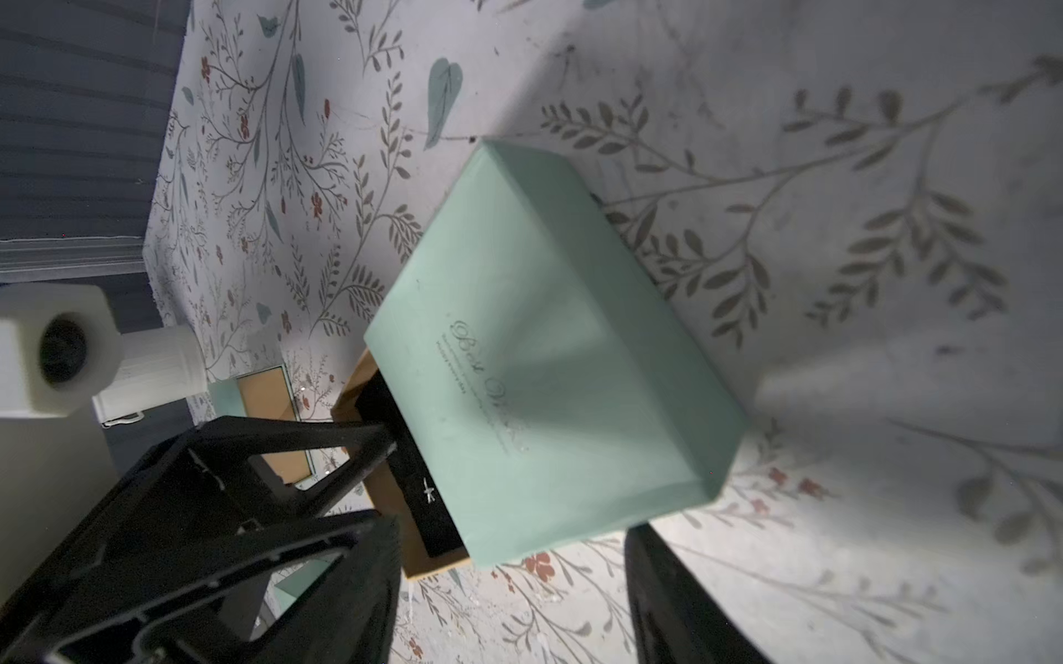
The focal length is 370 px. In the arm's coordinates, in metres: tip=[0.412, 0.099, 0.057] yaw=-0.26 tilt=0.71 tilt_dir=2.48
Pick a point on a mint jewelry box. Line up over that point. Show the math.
Mint jewelry box: pixel (573, 416)
Going straight down, the gripper lands at: (528, 528)
Offset right in the picture ~ 0.013 m
Offset up in the picture ~ 0.033 m
Picture right, in the arm's axes = (cos(yaw), sin(yaw)) = (cos(-0.26), sin(-0.26)) = (0.966, -0.257)
Picture up, in the arm's axes = (-sin(yaw), cos(yaw)) = (0.257, 0.966)
Move = offset right * picture right + offset up * picture up = 0.013 * (0.966, -0.257) + 0.033 * (0.257, 0.966) = (0.021, 0.029) m
New position = tip + move = (0.412, 0.099) + (0.021, 0.029) = (0.433, 0.128) m
Length of the move = sqrt(0.021**2 + 0.029**2) = 0.036 m
Lined up to begin with (within 0.02 m)? 0.036 >= 0.02, so no
